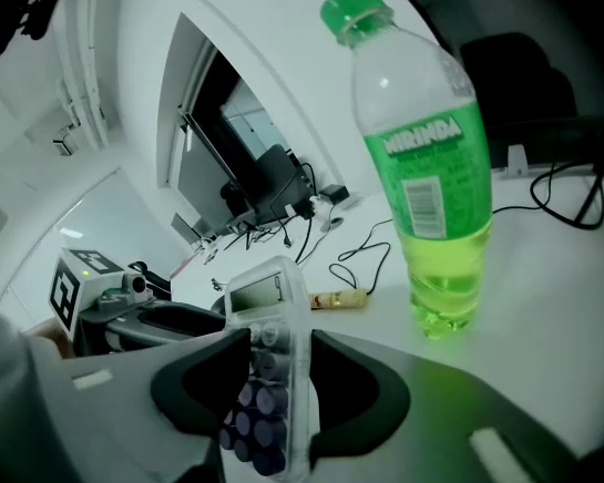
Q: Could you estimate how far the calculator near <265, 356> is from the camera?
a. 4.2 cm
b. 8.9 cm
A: b
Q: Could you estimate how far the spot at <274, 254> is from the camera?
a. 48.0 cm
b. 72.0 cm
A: a
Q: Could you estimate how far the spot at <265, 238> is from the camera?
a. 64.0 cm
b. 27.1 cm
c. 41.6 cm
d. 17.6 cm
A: a
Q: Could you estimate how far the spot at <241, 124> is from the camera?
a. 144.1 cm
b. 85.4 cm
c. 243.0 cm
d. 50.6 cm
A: b
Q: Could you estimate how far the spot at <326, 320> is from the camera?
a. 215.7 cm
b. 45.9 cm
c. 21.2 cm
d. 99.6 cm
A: c
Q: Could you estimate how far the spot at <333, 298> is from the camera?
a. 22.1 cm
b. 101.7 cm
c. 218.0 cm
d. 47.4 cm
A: a
